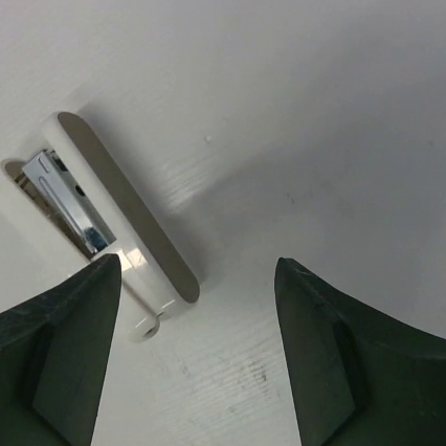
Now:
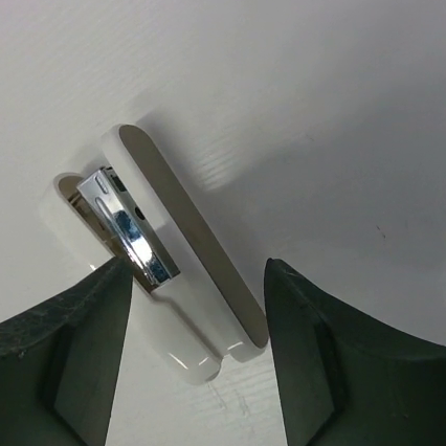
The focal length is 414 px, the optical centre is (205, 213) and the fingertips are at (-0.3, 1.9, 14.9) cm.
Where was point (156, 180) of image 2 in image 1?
[94, 160]
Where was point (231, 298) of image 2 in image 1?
[163, 261]
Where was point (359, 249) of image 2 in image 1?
[274, 214]
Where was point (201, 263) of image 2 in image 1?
[135, 231]
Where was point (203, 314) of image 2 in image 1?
[138, 276]
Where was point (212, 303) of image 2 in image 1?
[145, 265]
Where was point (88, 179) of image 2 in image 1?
[32, 161]
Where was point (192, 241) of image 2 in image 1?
[127, 213]
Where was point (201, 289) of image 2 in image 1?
[135, 254]
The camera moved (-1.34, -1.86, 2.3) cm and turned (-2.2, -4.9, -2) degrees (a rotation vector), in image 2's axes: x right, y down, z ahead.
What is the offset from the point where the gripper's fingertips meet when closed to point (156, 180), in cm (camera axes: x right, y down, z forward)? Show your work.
In image 1: (94, 160)
Lens distortion: small
With the camera's turn undone = (94, 160) rotated by (2.2, 4.9, 2) degrees = (133, 142)
Disparity in y = 142 - 180 = -38 px
Pixels from centre = 142 - 213 = -71 px
Depth = (focal length * move down - pixels from centre * move ahead) / disparity = (414 * (-1.86) - (-71) * 2.3) / (-38) = (-770.04 - (-163.3)) / (-38) = -606.74 / (-38) = 16.0 cm
Right of the camera = (x - centre x) * depth / focal length = (156 - 205) * 16.0 / 414 = -1.9 cm
Down from the camera = (y - centre y) * depth / focal length = (180 - 213) * 16.0 / 414 = -1.3 cm
Offset = (right, down, depth) - fingertips = (-1.9, -1.3, 16.0) - (-0.3, 1.9, 14.9) = (-1.6, -3.2, 1.1) cm
Between the fingers? no
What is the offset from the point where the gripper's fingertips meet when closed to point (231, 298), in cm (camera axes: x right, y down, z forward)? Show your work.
In image 1: (163, 261)
Lens distortion: small
With the camera's turn undone = (163, 261) rotated by (2.2, 4.9, 2) degrees = (197, 244)
Disparity in y = 244 - 298 = -54 px
Pixels from centre = 244 - 213 = 31 px
Depth = (focal length * move down - pixels from centre * move ahead) / disparity = (414 * (-1.86) - 31 * 2.3) / (-54) = (-770.04 - 71.3) / (-54) = -841.34 / (-54) = 15.6 cm
Right of the camera = (x - centre x) * depth / focal length = (231 - 205) * 15.6 / 414 = 1.0 cm
Down from the camera = (y - centre y) * depth / focal length = (298 - 213) * 15.6 / 414 = 3.2 cm
Offset = (right, down, depth) - fingertips = (1.0, 3.2, 15.6) - (-0.3, 1.9, 14.9) = (1.3, 1.3, 0.7) cm
Between the fingers? maybe
